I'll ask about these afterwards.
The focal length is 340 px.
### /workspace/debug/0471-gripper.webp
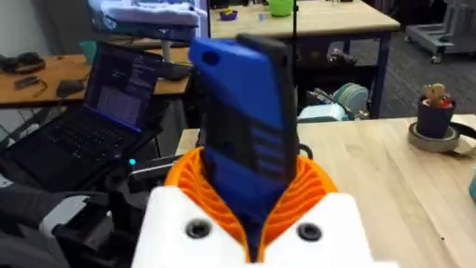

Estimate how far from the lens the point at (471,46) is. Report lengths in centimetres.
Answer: 323.3
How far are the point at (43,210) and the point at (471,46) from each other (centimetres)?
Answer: 387.7
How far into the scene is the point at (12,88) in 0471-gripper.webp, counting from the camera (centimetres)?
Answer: 155.7
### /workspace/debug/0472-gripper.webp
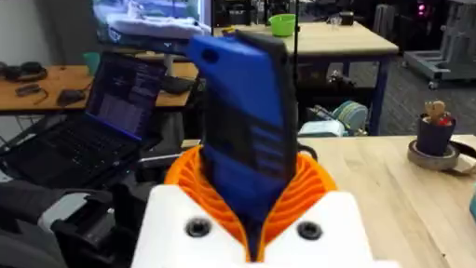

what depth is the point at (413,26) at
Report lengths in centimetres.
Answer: 424.0
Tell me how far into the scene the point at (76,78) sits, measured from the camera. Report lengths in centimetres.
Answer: 174.2
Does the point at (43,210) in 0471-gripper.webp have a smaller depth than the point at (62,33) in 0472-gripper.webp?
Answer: Yes.
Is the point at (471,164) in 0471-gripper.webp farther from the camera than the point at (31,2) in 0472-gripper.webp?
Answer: No.
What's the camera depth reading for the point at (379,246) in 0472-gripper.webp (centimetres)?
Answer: 56.2
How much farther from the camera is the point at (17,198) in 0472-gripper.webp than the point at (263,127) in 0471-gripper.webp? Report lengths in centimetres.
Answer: 24.5
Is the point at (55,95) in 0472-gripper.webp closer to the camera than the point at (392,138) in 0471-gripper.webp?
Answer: No.
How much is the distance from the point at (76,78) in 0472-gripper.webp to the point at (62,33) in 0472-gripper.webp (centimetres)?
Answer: 149.5
